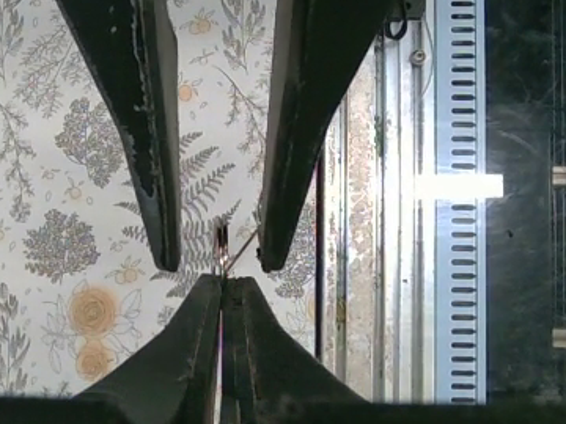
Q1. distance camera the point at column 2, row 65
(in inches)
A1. 19.4 inches

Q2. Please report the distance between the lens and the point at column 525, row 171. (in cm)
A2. 50.5 centimeters

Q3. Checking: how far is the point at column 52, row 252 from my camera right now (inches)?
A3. 19.2 inches

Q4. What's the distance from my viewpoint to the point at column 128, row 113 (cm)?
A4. 10.9 centimeters

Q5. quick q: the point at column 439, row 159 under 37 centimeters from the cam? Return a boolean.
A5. false

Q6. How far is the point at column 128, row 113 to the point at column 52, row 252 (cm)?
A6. 41.5 centimeters

